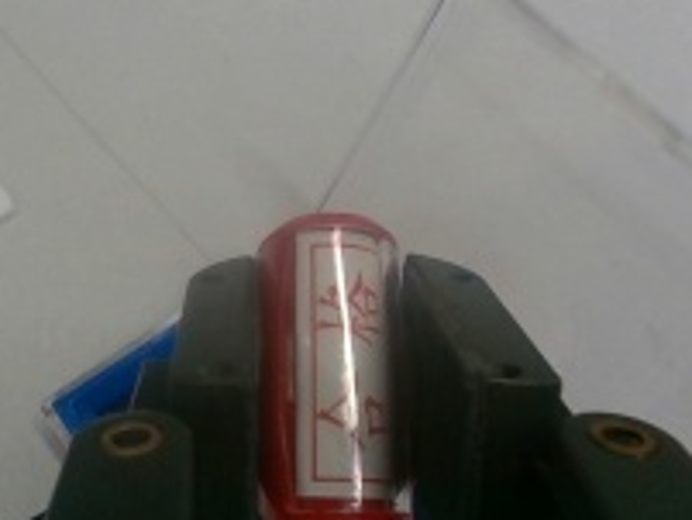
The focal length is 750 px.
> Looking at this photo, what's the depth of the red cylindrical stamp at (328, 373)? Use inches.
3.5
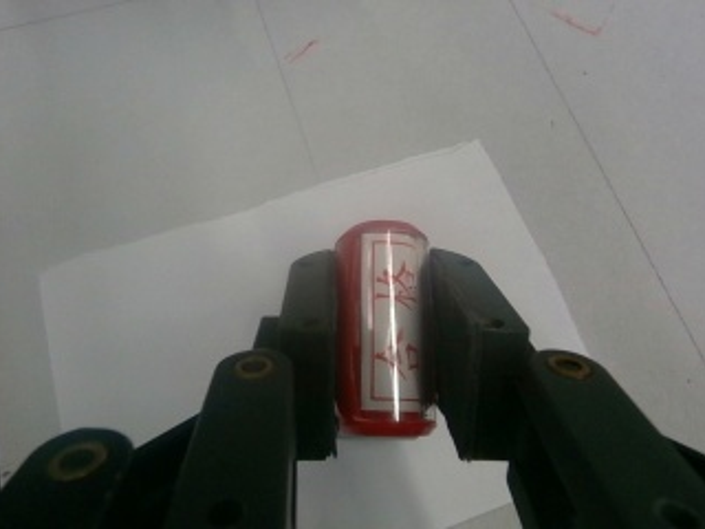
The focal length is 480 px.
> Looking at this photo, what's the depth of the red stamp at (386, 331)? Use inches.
3.5
